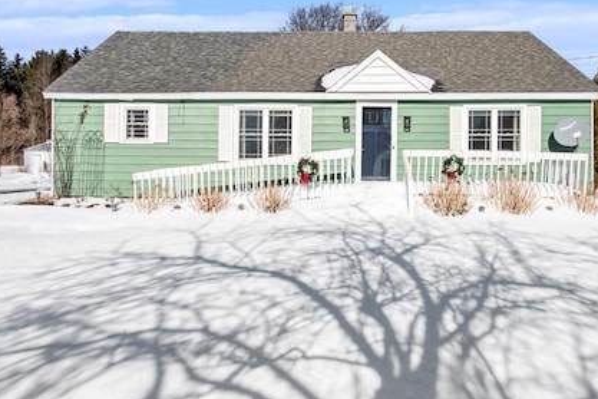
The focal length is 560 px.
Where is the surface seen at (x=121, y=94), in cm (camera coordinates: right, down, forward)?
(-502, -300, 1619)

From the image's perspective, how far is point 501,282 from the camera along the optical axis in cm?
599

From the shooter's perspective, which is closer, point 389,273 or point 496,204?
point 389,273

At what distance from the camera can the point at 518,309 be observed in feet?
16.6

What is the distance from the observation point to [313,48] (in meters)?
18.5

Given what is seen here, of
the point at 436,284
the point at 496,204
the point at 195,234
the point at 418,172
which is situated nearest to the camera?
the point at 436,284

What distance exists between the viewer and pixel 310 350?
419 cm

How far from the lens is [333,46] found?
18486 millimetres

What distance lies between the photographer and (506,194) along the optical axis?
1096cm

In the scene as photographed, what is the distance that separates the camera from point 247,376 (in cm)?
377

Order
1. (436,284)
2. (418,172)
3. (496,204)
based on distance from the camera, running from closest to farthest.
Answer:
(436,284)
(496,204)
(418,172)

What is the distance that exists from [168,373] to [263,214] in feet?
25.3

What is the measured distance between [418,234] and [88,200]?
1045cm

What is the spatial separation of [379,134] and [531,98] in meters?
4.19

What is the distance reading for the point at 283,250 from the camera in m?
7.76

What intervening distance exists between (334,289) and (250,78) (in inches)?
460

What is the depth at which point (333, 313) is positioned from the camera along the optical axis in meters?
5.01

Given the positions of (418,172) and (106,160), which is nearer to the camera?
(418,172)

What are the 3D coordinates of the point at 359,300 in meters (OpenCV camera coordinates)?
(0.57, 0.95, 5.39)

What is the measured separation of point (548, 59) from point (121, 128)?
12801mm

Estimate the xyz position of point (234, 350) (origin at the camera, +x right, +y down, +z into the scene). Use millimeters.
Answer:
(-459, 1086, 4213)

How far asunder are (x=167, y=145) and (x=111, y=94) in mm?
2140

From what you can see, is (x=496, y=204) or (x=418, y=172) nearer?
(x=496, y=204)
